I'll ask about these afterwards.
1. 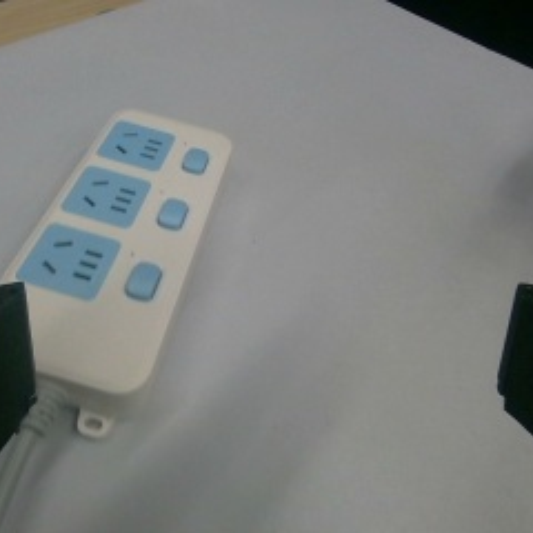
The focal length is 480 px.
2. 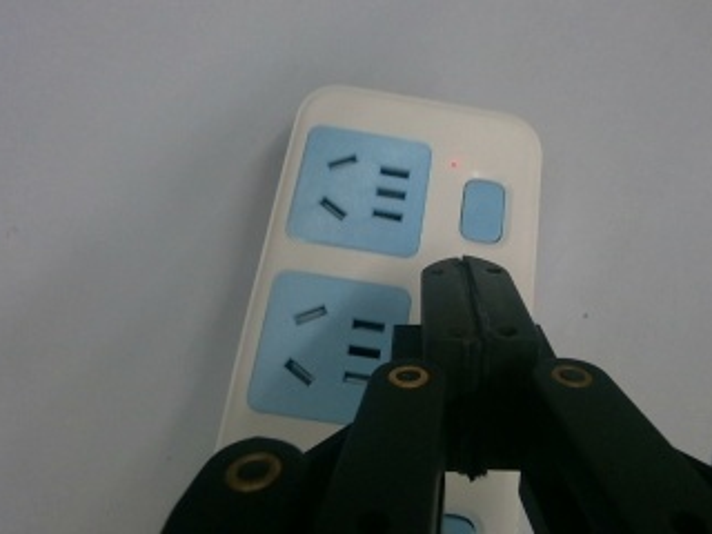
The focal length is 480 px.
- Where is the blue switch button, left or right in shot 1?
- left
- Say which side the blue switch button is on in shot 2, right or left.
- right
